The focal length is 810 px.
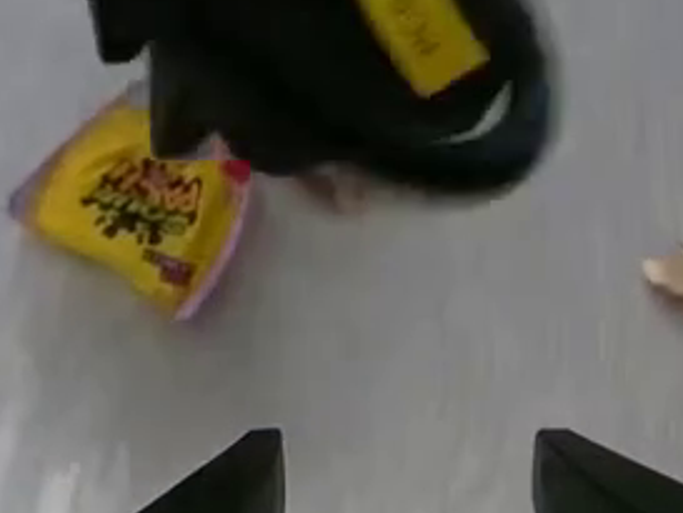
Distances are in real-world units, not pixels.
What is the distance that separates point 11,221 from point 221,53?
0.166 meters

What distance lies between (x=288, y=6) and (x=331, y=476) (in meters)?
0.159

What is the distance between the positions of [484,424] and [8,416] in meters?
0.153

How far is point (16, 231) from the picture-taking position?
27.9 centimetres

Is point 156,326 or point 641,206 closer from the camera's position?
point 156,326

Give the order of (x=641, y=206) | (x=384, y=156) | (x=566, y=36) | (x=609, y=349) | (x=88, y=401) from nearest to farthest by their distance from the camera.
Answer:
1. (x=384, y=156)
2. (x=88, y=401)
3. (x=609, y=349)
4. (x=641, y=206)
5. (x=566, y=36)

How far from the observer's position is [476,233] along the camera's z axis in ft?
1.030

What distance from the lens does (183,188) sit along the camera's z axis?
0.279m

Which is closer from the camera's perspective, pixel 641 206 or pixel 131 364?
pixel 131 364

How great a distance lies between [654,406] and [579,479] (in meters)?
0.218

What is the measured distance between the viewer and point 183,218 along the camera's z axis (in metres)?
0.273

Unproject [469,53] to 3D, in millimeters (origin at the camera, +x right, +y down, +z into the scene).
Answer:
(23, -36, 150)

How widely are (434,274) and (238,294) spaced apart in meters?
0.073

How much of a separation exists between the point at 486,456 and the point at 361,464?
0.140ft

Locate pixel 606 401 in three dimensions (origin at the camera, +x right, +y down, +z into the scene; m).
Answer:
(0.094, 0.052, 0.284)

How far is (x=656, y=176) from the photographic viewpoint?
13.68 inches

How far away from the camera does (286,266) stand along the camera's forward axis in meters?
0.290

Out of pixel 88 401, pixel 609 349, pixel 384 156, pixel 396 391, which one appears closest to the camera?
pixel 384 156

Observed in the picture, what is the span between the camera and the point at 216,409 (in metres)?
0.257

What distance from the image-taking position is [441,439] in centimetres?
26.5

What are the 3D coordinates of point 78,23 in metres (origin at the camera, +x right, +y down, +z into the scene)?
(-0.105, -0.092, 0.333)

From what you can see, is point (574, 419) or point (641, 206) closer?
point (574, 419)

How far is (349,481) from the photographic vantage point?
25.2cm
